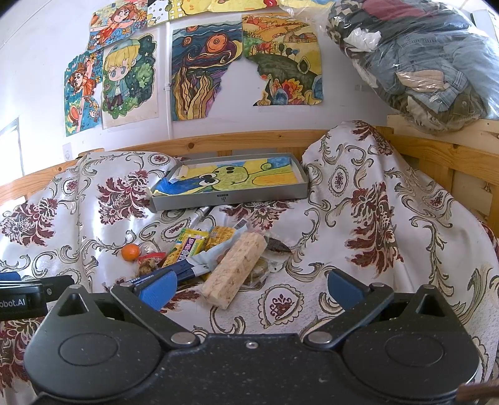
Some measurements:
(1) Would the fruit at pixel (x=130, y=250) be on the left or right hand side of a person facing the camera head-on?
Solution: Right
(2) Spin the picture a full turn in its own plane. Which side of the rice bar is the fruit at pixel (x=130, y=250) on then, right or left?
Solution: Left
